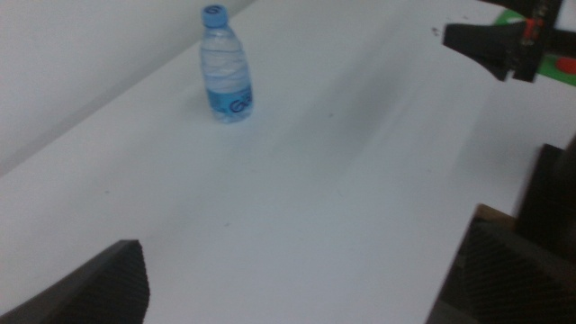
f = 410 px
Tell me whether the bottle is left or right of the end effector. left
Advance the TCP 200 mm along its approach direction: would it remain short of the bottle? yep
